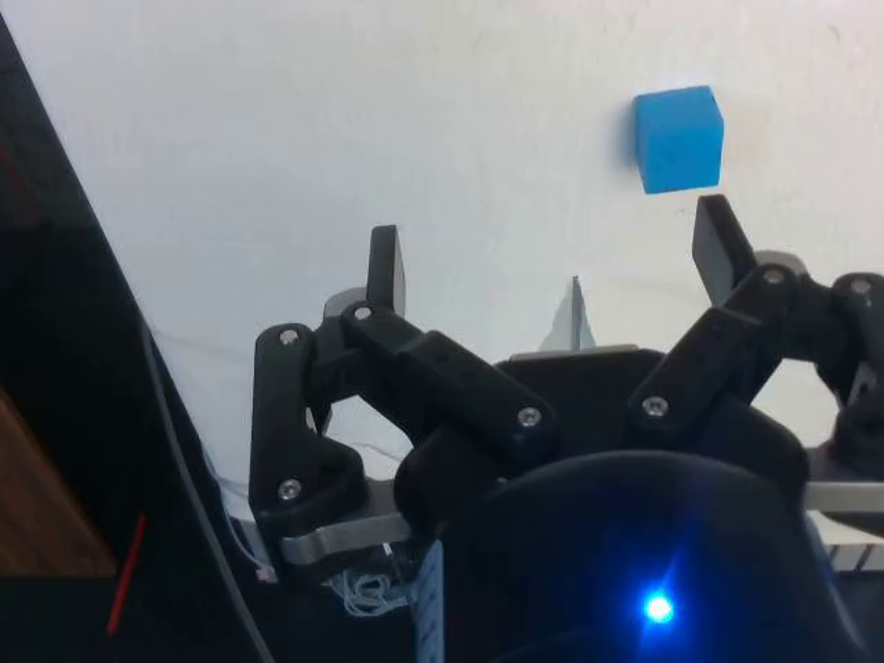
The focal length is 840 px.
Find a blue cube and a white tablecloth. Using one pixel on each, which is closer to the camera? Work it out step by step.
Blue cube: pixel (680, 136), depth ≈ 54.2 cm
White tablecloth: pixel (347, 125), depth ≈ 59.9 cm
Compare the depths: 54.2 < 59.9
Closer: blue cube
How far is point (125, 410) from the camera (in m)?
1.310
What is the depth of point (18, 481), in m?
0.993
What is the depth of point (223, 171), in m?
0.630
